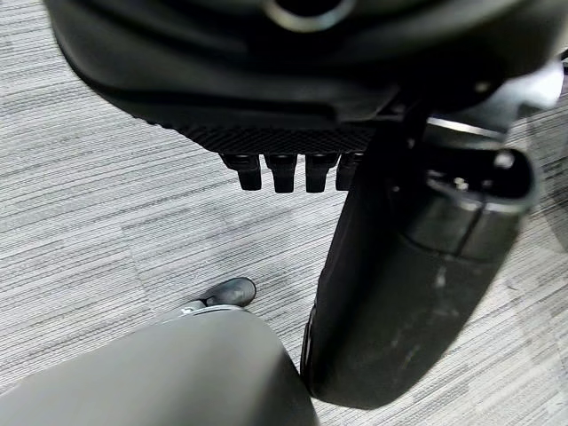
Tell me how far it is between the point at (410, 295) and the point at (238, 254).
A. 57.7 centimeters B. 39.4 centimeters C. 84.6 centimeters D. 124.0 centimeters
A.
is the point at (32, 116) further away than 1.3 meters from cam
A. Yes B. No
B.
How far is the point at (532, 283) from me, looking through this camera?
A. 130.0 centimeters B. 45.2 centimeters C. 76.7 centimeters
C.
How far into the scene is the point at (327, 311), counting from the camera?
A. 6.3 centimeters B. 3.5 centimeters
A.
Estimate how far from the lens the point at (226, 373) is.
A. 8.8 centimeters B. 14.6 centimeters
A.
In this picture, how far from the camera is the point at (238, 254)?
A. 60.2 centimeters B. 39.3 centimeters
A.
